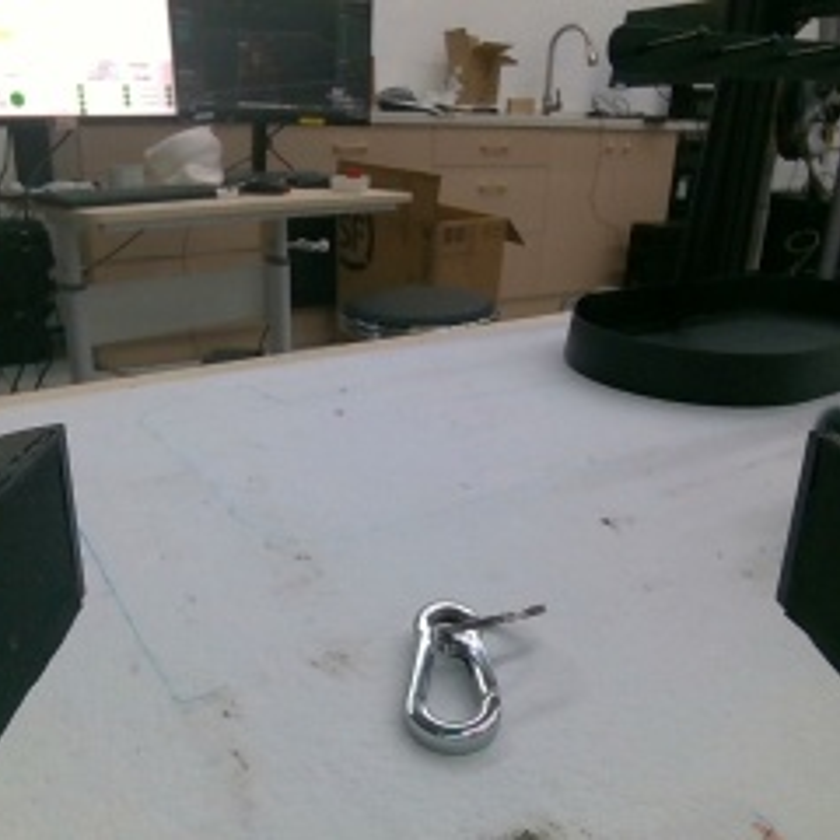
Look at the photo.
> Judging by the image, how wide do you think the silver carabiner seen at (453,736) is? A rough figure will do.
1 inch
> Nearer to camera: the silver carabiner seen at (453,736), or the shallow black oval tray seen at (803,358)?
the silver carabiner
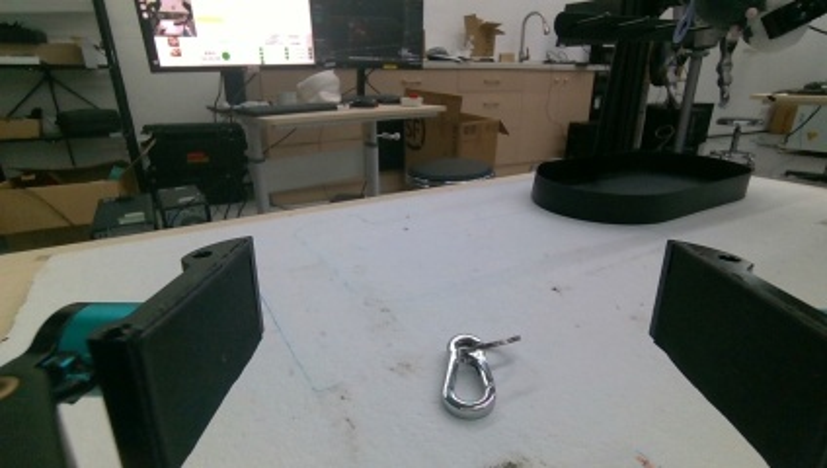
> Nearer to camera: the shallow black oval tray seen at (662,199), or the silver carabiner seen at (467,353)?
the silver carabiner
